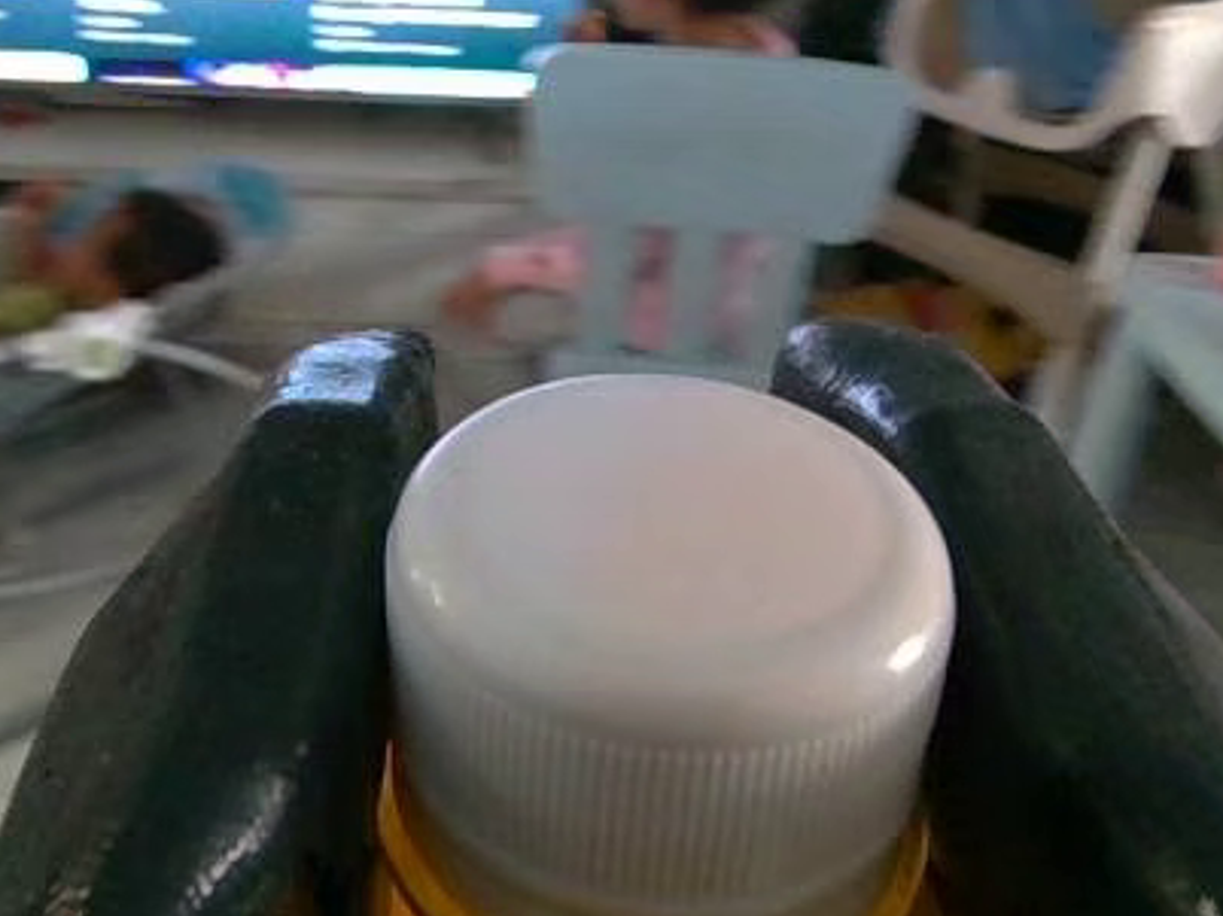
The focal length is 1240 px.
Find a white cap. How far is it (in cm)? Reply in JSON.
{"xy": [664, 640], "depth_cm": 5.9}
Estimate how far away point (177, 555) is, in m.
0.068
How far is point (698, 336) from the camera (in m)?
1.298
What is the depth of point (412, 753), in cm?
6.4
